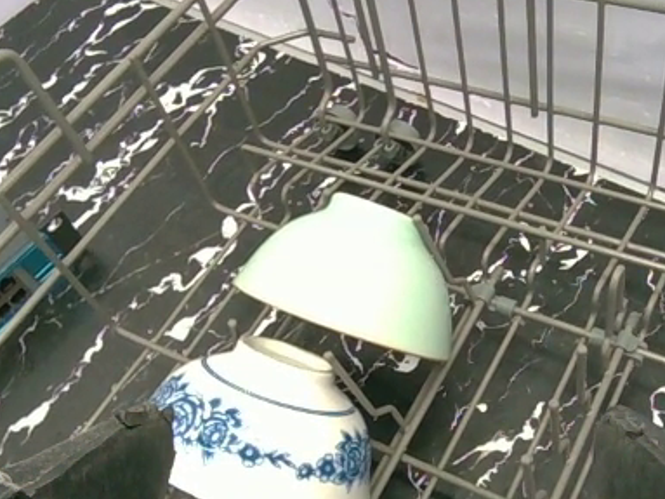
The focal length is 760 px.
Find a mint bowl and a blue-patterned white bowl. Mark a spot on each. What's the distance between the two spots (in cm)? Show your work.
Mint bowl: at (356, 273), depth ≈ 35.2 cm
Blue-patterned white bowl: at (261, 430), depth ≈ 31.4 cm
Gap across the image ≈ 7.7 cm
Depth gap = 35.2 − 31.4 = 3.8 cm
Straight-line distance = √(gap across the image² + depth gap²) = √(7.7² + 3.8²) = 8.6 cm
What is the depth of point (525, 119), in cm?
47.7
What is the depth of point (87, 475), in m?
0.11
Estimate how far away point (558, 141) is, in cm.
48.4
